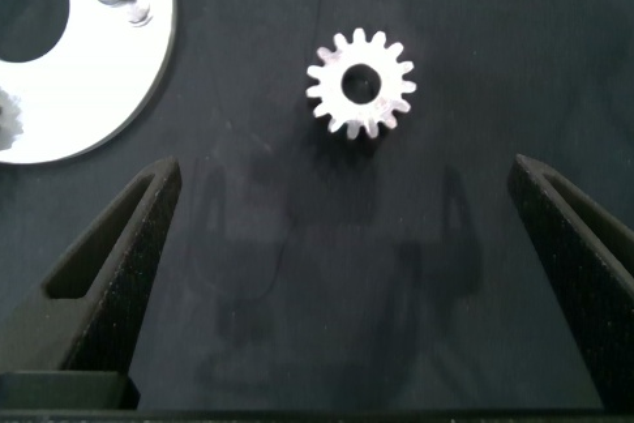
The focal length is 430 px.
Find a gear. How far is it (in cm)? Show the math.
Position in the image: (359, 52)
Edge pixels: (357, 29), (363, 127)
Span in pixels = sqrt((363 - 357)^2 + (127 - 29)^2) = 98 px
Actual span: about 3.7 cm
Distance from the camera = focal length * actual span / span in pixels = 430 * 3.7 / 98 = 16.2 cm
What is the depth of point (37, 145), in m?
0.188
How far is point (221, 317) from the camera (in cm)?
19.8
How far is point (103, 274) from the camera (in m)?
0.081
